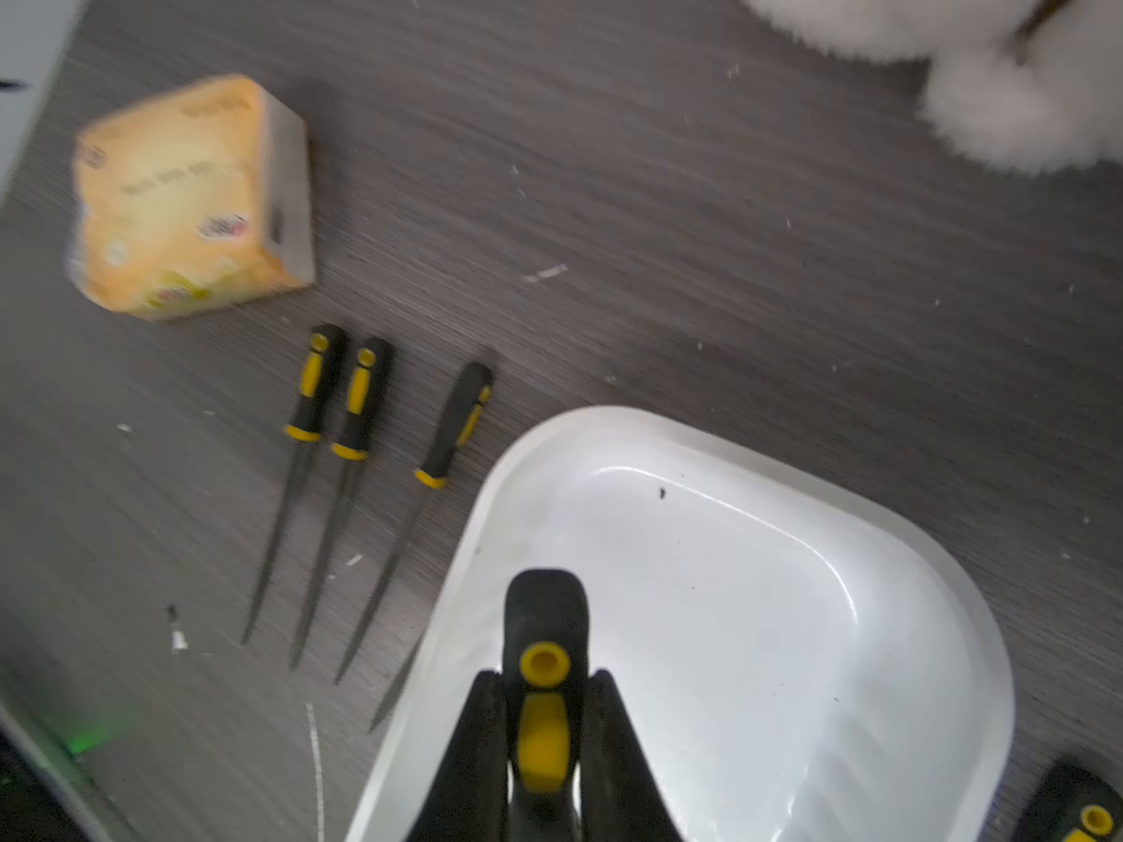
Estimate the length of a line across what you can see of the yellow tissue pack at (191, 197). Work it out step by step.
Real size ≈ 13.0 cm
Endpoints: (81, 210), (309, 184)
Apparent size = sqrt((309 - 81)^2 + (210 - 184)^2) = 229 px
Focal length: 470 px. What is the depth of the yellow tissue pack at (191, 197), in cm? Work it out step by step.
Distance = focal length * real size / apparent size = 470 * 13.0 / 229 = 26.7 cm
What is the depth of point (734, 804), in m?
0.195
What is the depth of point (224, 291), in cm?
26.5
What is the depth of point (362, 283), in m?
0.272
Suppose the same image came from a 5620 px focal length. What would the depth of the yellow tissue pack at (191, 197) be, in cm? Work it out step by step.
Distance = focal length * real size / apparent size = 5620 * 13.0 / 229 = 319.0 cm
